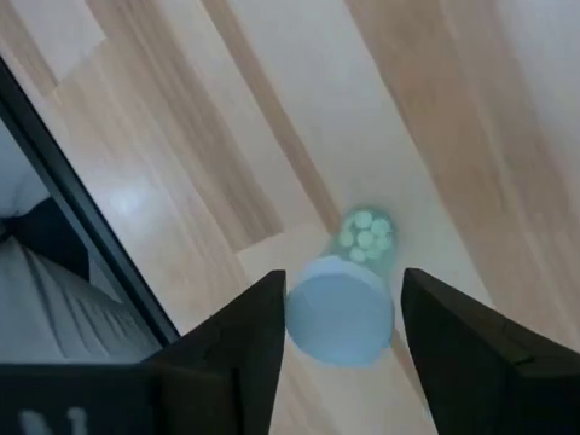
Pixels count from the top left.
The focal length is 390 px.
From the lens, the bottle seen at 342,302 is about 9.3 cm away.
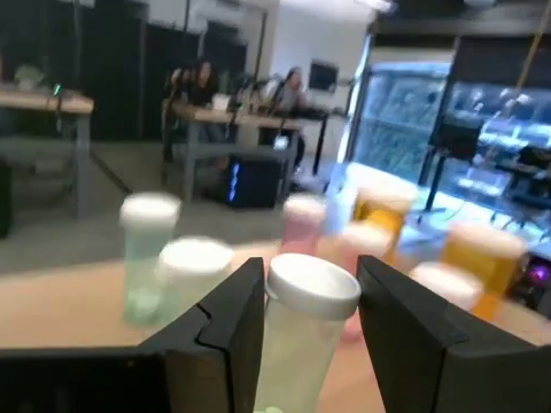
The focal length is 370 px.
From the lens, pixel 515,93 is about 373.1 cm away.
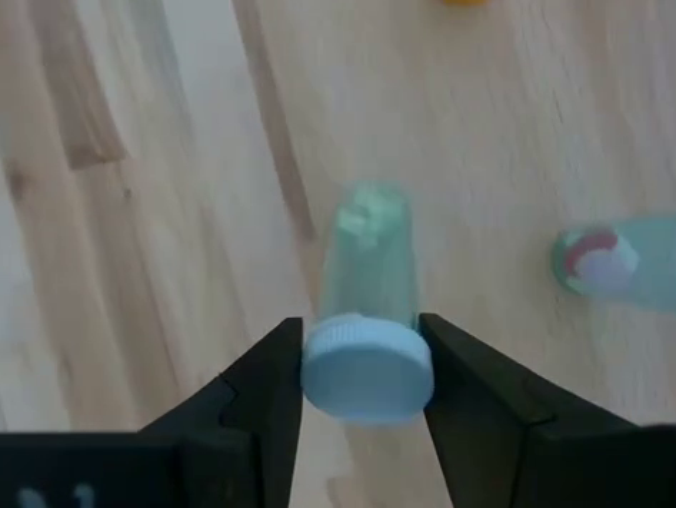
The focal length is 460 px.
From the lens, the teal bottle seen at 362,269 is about 10.4 cm away.
